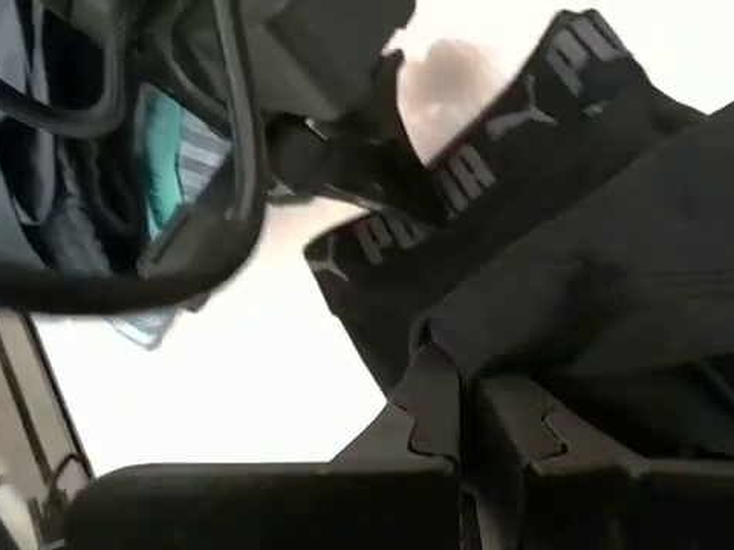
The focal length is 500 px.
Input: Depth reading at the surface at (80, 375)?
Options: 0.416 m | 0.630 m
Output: 0.416 m
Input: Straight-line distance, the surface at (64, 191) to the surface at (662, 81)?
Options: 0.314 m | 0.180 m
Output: 0.314 m
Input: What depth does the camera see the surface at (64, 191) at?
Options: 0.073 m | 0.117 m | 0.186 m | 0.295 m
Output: 0.295 m
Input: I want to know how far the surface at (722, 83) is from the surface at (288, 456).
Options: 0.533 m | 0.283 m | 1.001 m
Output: 0.283 m
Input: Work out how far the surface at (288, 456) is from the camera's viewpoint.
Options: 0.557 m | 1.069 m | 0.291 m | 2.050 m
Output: 0.291 m
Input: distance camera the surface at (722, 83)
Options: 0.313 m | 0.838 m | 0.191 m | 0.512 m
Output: 0.191 m
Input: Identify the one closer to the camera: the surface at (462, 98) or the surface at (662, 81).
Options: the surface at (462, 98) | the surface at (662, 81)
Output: the surface at (662, 81)
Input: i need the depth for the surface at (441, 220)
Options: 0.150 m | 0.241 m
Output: 0.241 m
